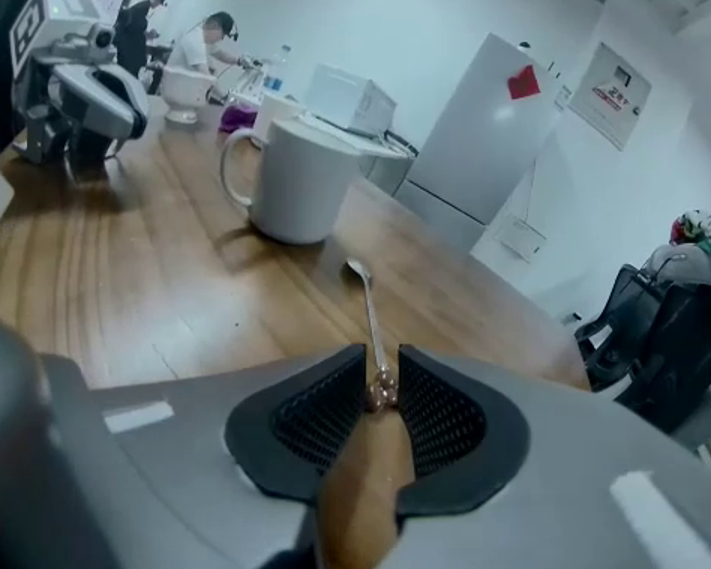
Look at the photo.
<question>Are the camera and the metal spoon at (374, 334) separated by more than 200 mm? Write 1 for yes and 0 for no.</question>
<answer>0</answer>
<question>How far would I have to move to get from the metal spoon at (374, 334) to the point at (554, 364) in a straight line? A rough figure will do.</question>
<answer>About 24 cm apart.</answer>
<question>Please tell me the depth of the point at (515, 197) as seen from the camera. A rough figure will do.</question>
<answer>Depth: 104 cm.</answer>
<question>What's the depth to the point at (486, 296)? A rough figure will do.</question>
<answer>The point at (486, 296) sits about 27 cm away.</answer>
